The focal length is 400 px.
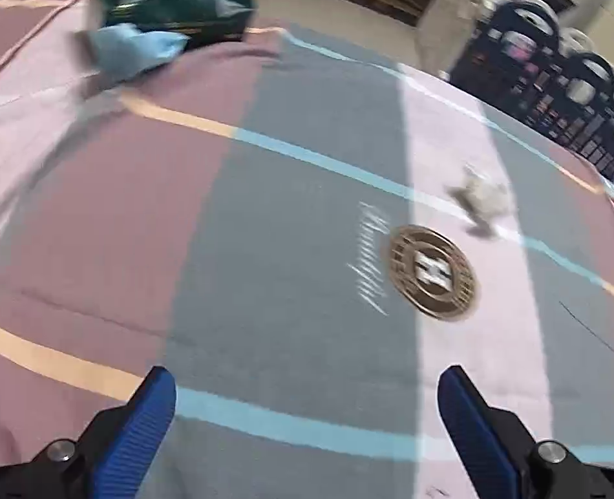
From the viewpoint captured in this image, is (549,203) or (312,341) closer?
(312,341)

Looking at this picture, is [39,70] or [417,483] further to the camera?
[39,70]

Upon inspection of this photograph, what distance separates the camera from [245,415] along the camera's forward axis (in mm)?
189

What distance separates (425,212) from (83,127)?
28.0 cm

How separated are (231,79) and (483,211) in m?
0.262

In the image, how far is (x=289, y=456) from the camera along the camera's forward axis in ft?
0.601

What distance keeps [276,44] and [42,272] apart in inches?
13.41

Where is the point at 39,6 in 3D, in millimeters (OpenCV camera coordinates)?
(-326, -304, 335)

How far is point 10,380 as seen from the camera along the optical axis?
0.152 meters

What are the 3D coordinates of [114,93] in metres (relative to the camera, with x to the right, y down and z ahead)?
(-0.150, -0.124, 0.267)

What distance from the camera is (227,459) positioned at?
0.172m

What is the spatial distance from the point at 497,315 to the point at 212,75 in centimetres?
32.3

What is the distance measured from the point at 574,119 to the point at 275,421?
6.180 feet

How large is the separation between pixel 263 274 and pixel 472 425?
0.170m

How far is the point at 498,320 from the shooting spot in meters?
0.286

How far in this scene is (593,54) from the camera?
46.40 inches

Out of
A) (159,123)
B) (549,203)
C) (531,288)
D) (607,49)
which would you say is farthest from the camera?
(607,49)

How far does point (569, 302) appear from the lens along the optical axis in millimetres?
334

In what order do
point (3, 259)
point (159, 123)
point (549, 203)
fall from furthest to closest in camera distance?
point (549, 203) → point (159, 123) → point (3, 259)

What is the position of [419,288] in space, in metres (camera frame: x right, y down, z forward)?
(0.081, 0.028, 0.276)

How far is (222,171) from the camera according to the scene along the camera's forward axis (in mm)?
276

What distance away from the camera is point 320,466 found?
0.185m

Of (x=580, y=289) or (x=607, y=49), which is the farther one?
(x=607, y=49)
